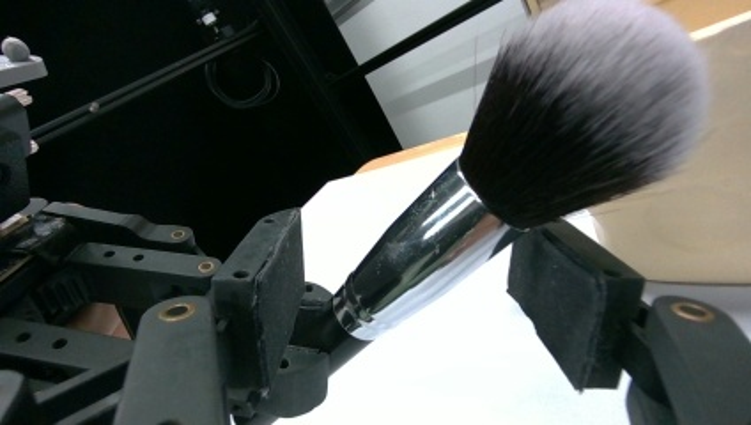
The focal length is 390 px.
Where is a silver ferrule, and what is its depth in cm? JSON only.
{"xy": [445, 236], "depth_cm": 8.3}
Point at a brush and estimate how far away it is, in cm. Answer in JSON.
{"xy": [585, 128], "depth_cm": 5.8}
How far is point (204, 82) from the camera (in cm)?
128.6
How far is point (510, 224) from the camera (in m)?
0.077
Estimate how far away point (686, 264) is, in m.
0.160
